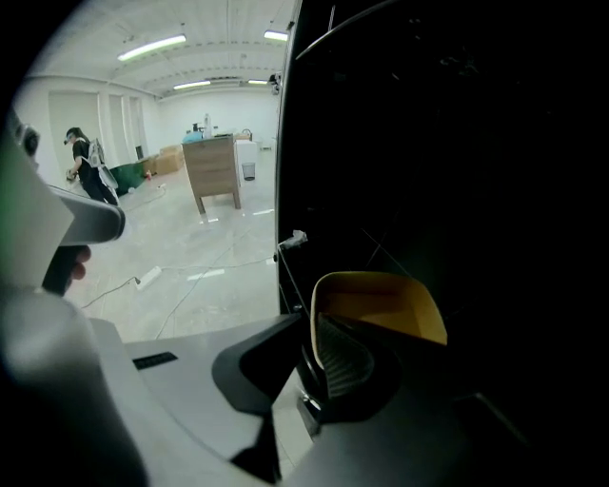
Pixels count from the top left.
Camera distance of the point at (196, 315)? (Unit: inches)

approximately 22.6 in

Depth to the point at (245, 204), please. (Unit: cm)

approximately 141.2 cm

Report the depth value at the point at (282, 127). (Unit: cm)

approximately 14.1 cm

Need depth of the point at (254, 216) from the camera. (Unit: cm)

approximately 126.1 cm

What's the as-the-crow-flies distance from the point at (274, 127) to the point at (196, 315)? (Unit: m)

approximately 5.711 m

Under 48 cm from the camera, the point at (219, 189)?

no

